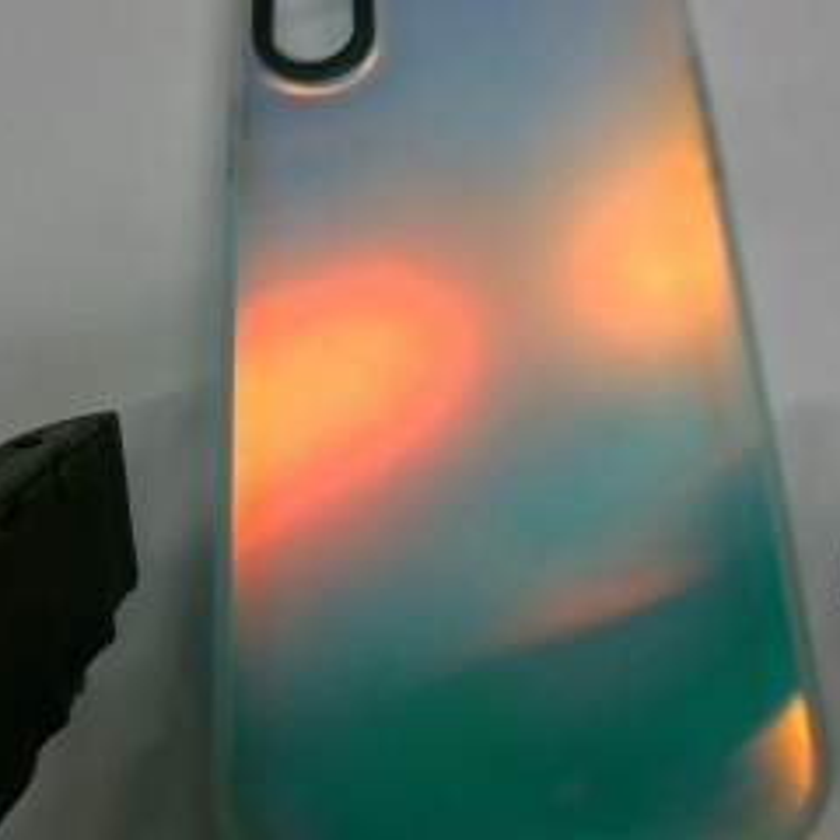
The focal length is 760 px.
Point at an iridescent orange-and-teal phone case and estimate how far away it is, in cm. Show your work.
Position in the image: (502, 456)
Edges: (232, 420), (764, 420)
Size in pixels = 764 - 232 = 532 px
True size ~ 7.7 cm
Depth = focal length * true size / size in pixels = 760 * 7.7 / 532 = 11.0 cm
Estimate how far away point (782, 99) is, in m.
0.13
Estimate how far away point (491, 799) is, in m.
0.10
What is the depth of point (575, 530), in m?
0.10
